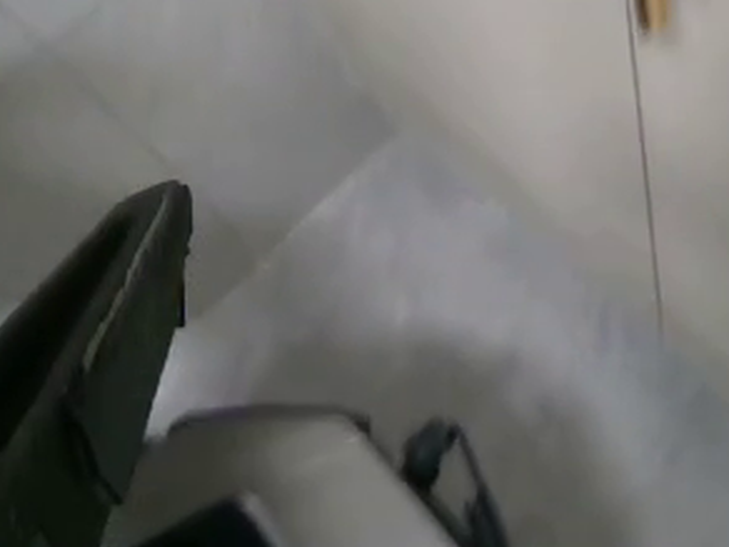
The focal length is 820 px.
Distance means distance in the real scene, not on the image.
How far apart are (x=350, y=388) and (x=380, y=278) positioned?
4.90 inches

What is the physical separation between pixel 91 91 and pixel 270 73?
0.176 m

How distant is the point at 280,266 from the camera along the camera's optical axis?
3.194 ft

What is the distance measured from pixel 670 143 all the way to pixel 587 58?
0.069 m

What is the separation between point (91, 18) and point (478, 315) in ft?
1.499

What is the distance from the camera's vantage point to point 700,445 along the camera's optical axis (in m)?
0.723

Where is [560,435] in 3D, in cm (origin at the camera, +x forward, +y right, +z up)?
(77.5, 18.8, -15.4)

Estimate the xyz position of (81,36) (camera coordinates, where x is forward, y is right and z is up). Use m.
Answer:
(0.683, -0.229, 0.195)

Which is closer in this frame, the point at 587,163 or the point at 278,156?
the point at 587,163

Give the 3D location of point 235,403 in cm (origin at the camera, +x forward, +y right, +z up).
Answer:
(93.3, -13.9, -14.2)

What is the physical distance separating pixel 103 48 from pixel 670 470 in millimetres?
615

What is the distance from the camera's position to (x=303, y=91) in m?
0.852

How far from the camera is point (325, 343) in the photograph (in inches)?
35.95

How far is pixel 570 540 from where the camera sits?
73.8 cm

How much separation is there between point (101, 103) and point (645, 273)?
48.7 centimetres

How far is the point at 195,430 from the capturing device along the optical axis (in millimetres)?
895

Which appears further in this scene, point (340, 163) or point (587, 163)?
point (340, 163)

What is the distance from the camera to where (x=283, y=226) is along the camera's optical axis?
0.970 m

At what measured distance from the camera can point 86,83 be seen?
0.711m

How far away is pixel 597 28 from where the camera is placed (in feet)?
1.329
